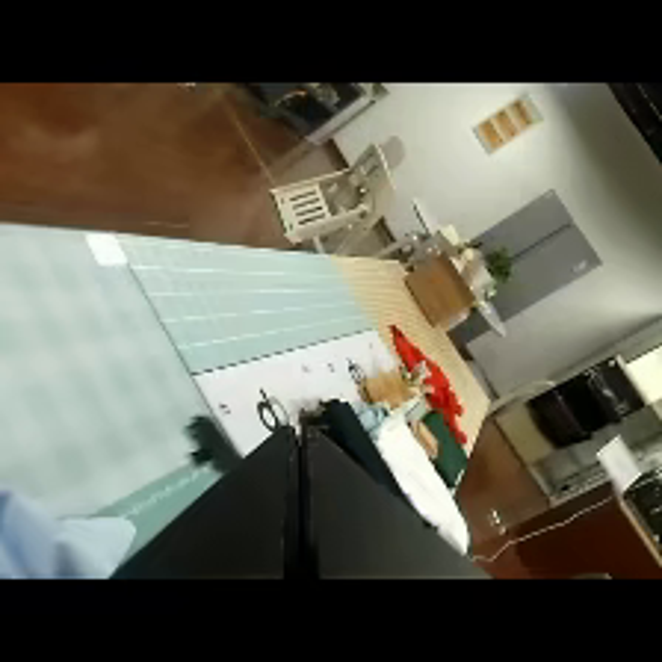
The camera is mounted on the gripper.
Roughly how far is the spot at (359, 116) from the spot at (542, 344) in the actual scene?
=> Approximately 7.8 ft
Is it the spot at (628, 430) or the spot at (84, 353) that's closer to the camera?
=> The spot at (84, 353)
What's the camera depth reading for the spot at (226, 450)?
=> Approximately 3.3 ft
